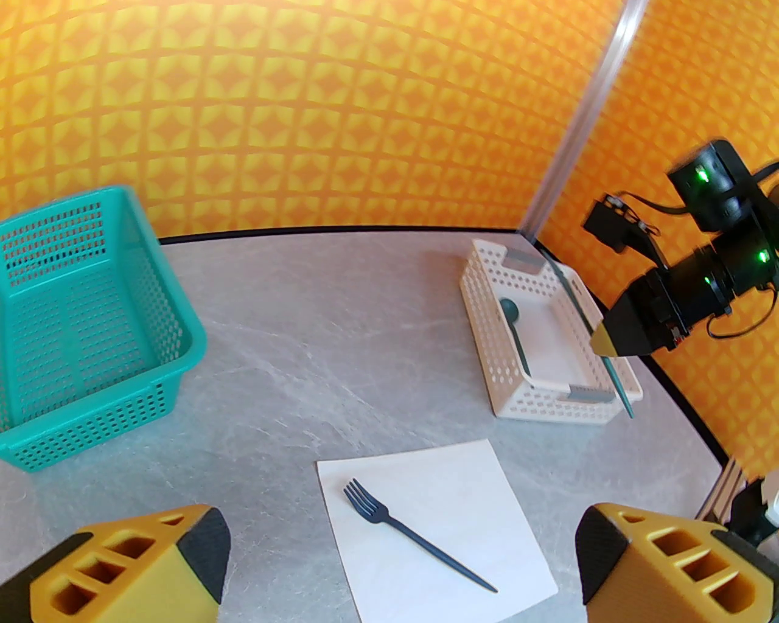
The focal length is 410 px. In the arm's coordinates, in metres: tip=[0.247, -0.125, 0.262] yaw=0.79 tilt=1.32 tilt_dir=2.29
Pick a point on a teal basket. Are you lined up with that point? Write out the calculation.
Teal basket: pixel (101, 331)
Going straight down, the gripper lands at: (290, 614)
Error right in the picture: about -0.260 m
Error up in the picture: about 0.250 m
Picture right, in the arm's axes = (cos(yaw), sin(yaw)) = (cos(0.79), sin(0.79)) = (0.704, 0.710)
Picture up, in the arm's axes = (-sin(yaw), cos(yaw)) = (-0.710, 0.704)
Move = error right * picture right + error up * picture up = -0.260 * (0.704, 0.710) + 0.250 * (-0.710, 0.704) = (-0.361, -0.009) m
New position = tip + move = (0.247, -0.125) + (-0.361, -0.009) = (-0.114, -0.134) m
Length of the move = sqrt((-0.361)^2 + (-0.009)^2) = 0.361 m
Lined up (within 0.02 m)? 0.361 >= 0.02, so no
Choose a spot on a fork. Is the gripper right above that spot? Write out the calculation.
Fork: pixel (366, 505)
Going straight down, the gripper lands at: (290, 614)
Error right in the picture: about 0.062 m
Error up in the picture: about 0.111 m
Picture right, in the arm's axes = (cos(yaw), sin(yaw)) = (cos(0.79), sin(0.79)) = (0.704, 0.710)
Picture up, in the arm's axes = (-sin(yaw), cos(yaw)) = (-0.710, 0.704)
Move = error right * picture right + error up * picture up = 0.062 * (0.704, 0.710) + 0.111 * (-0.710, 0.704) = (-0.035, 0.122) m
New position = tip + move = (0.247, -0.125) + (-0.035, 0.122) = (0.212, -0.003) m
Length of the move = sqrt((-0.035)^2 + 0.122^2) = 0.127 m
Lined up (within 0.02 m)? 0.127 >= 0.02, so no
